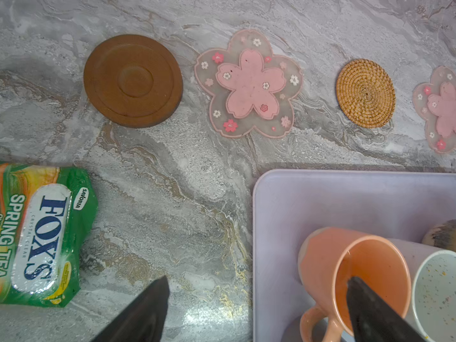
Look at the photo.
<question>With columns numbered from the right edge, is the column shift that would bring the rattan coaster near (365, 88) to the centre negative or positive?</question>
<answer>positive</answer>
<question>If I flick the rattan coaster near (365, 88) sideways toward whichever left-or-right border of the image is closest, does it go right or left?</question>
<answer>right</answer>
<question>If I tell the robot to shift its gripper rightward in the camera frame, will that help it reach the brown disc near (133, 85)?</question>
<answer>no</answer>
<question>If this image were displayed normally, would the brown disc show up on the right or left half?</question>
<answer>left</answer>
